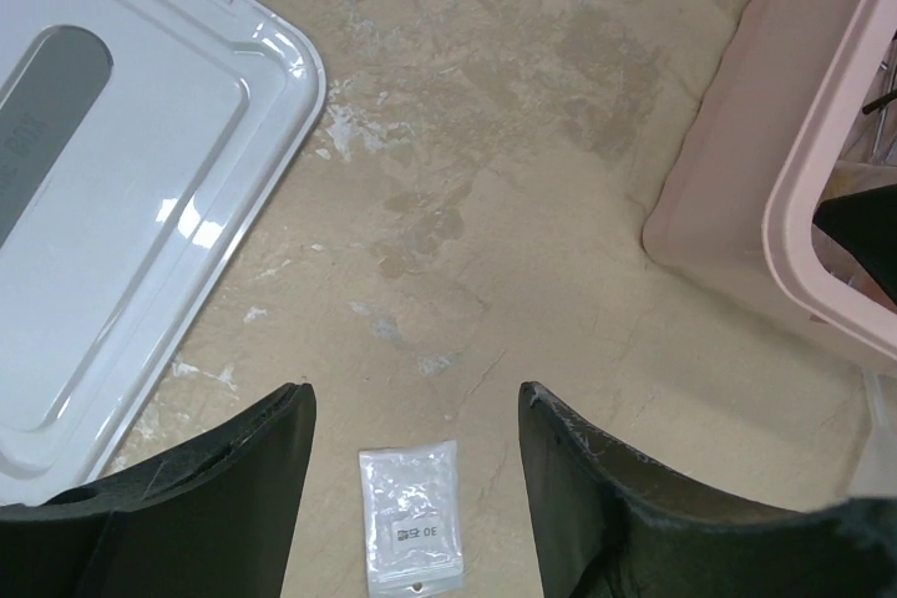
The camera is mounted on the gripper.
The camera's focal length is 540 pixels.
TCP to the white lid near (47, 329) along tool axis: 0.091 meters
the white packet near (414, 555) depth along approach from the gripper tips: 0.025 meters
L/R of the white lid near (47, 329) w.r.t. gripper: left
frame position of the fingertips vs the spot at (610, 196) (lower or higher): lower
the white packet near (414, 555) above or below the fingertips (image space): below
